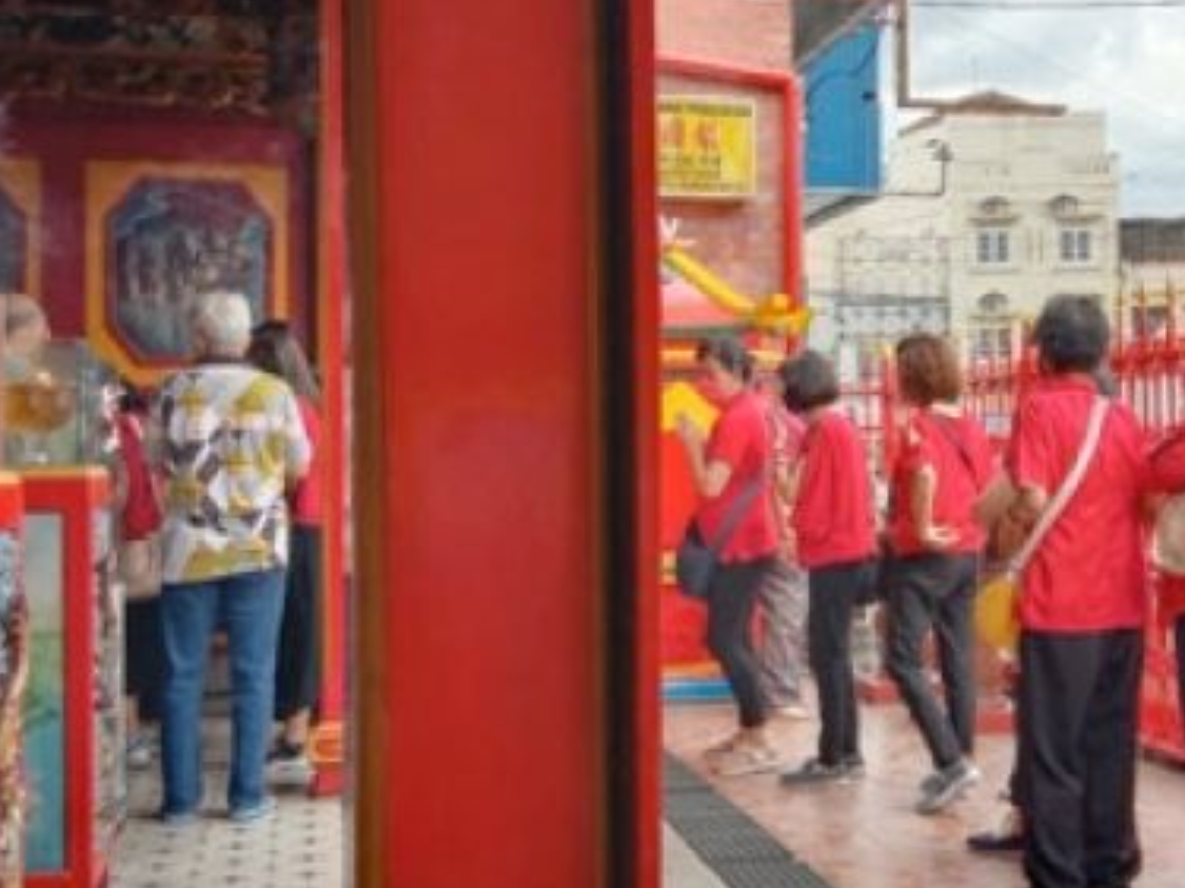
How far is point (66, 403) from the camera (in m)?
4.938
